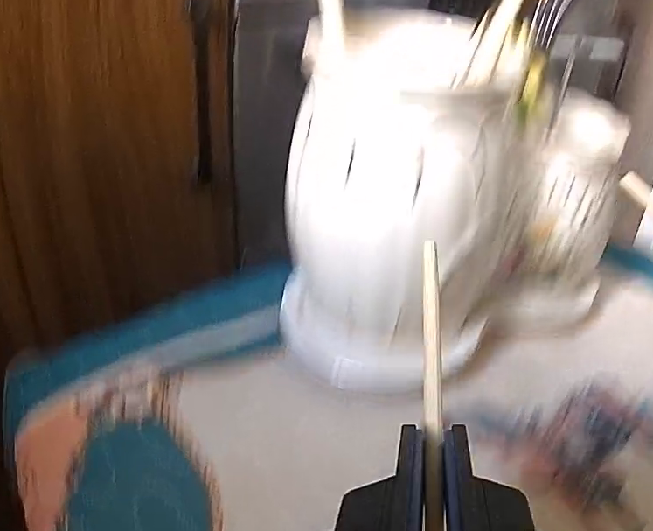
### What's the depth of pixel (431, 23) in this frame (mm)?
Around 222 millimeters

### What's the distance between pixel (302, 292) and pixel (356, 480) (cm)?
Around 10.1 centimeters

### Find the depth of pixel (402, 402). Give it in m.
Around 0.241 meters

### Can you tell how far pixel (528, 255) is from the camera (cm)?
Around 23.5 centimeters

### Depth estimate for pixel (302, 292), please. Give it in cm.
Around 27.1 centimeters

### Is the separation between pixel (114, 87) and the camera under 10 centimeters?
No

